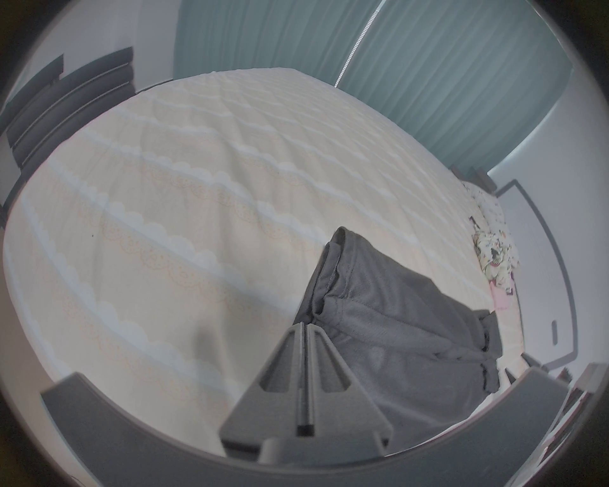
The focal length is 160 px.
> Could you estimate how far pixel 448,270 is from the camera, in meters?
around 0.26 m
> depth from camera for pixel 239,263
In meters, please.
around 0.13 m
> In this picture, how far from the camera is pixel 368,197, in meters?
around 0.25 m
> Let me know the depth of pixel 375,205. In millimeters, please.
around 248 mm
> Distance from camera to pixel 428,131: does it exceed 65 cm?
yes
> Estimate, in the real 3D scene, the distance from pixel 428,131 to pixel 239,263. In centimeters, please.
around 178 cm
